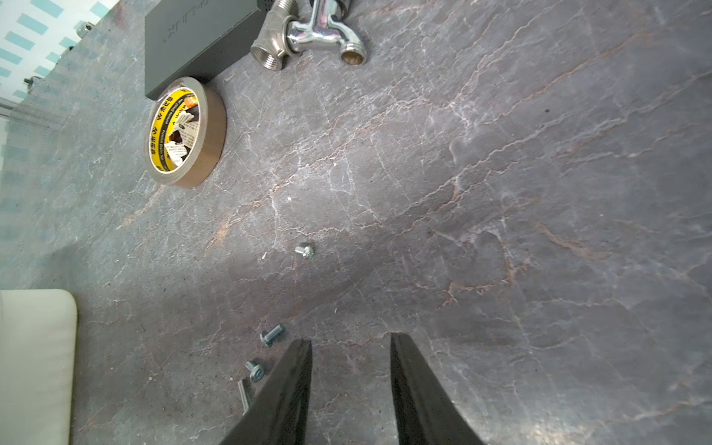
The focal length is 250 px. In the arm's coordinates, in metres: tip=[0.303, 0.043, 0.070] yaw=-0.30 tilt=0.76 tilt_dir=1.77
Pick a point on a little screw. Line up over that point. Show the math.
Little screw: pixel (302, 249)
Where the gripper would land: (395, 322)
Error right in the image ~ -0.065 m
Error up in the image ~ 0.043 m
Image right, in the arm's axes = (cos(yaw), sin(yaw)) = (cos(-0.30), sin(-0.30)) = (0.955, -0.296)
Image up, in the arm's axes = (-sin(yaw), cos(yaw)) = (0.296, 0.955)
Move = error right * image right + error up * image up = -0.065 * (0.955, -0.296) + 0.043 * (0.296, 0.955) = (-0.049, 0.060) m
New position = tip + move = (0.303, 0.043) + (-0.049, 0.060) = (0.254, 0.103) m
Length of the move = sqrt((-0.049)**2 + 0.060**2) = 0.077 m
Lined up already (within 0.02 m)? 0.077 >= 0.02, so no
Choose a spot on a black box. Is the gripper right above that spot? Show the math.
Black box: pixel (201, 34)
Where the gripper would land: (395, 322)
Error right in the image ~ -0.174 m
Error up in the image ~ 0.233 m
Image right, in the arm's axes = (cos(yaw), sin(yaw)) = (cos(-0.30), sin(-0.30)) = (0.955, -0.296)
Image up, in the arm's axes = (-sin(yaw), cos(yaw)) = (0.296, 0.955)
Move = error right * image right + error up * image up = -0.174 * (0.955, -0.296) + 0.233 * (0.296, 0.955) = (-0.097, 0.274) m
New position = tip + move = (0.303, 0.043) + (-0.097, 0.274) = (0.206, 0.317) m
Length of the move = sqrt((-0.097)**2 + 0.274**2) = 0.291 m
Lined up (within 0.02 m)? 0.291 >= 0.02, so no
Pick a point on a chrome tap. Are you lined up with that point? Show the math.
Chrome tap: pixel (287, 36)
Where the gripper would land: (395, 322)
Error right in the image ~ -0.073 m
Error up in the image ~ 0.195 m
Image right, in the arm's axes = (cos(yaw), sin(yaw)) = (cos(-0.30), sin(-0.30)) = (0.955, -0.296)
Image up, in the arm's axes = (-sin(yaw), cos(yaw)) = (0.296, 0.955)
Move = error right * image right + error up * image up = -0.073 * (0.955, -0.296) + 0.195 * (0.296, 0.955) = (-0.012, 0.208) m
New position = tip + move = (0.303, 0.043) + (-0.012, 0.208) = (0.291, 0.251) m
Length of the move = sqrt((-0.012)**2 + 0.208**2) = 0.208 m
Lined up (within 0.02 m)? 0.208 >= 0.02, so no
